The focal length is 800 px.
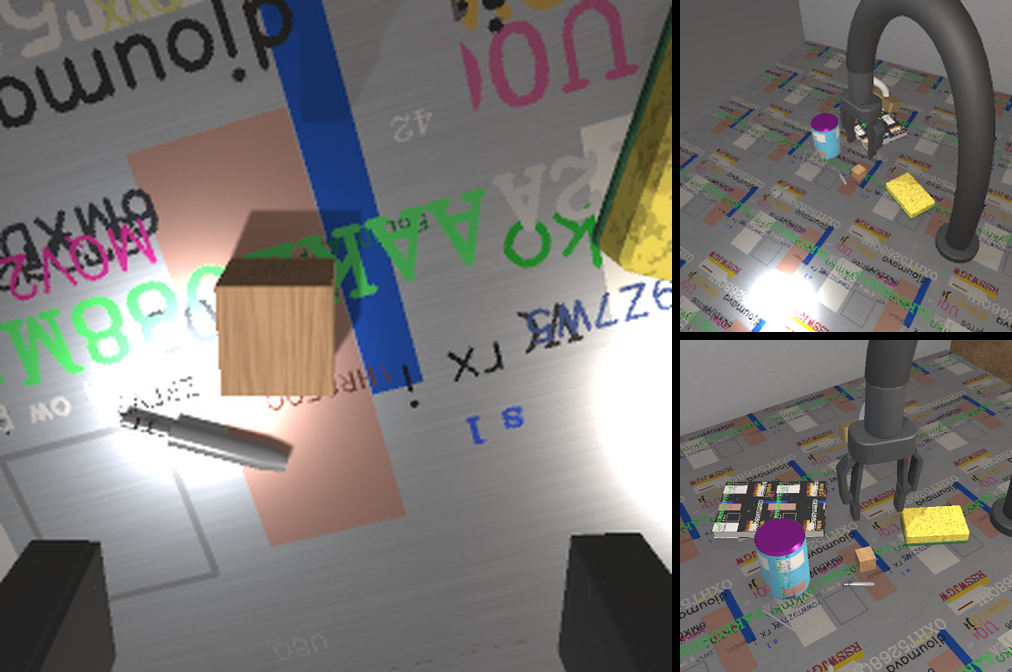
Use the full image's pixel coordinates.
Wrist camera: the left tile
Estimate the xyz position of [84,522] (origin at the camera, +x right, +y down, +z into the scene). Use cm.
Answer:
(-7.5, 5.6, 23.7)

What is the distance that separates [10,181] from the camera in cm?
20.4

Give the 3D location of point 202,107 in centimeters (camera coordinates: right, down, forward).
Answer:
(-3.3, -5.5, 19.7)

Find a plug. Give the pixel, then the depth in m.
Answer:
[212, 442], 0.220 m

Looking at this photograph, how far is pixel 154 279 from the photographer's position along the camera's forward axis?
8.33 inches

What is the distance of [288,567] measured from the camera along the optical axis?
24.1 centimetres

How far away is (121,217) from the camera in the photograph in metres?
0.21

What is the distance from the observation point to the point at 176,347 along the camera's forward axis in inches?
8.57

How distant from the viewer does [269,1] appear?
189mm

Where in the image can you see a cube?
(277, 328)

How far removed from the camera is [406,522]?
0.23 metres

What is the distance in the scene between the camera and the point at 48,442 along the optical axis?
0.748 feet
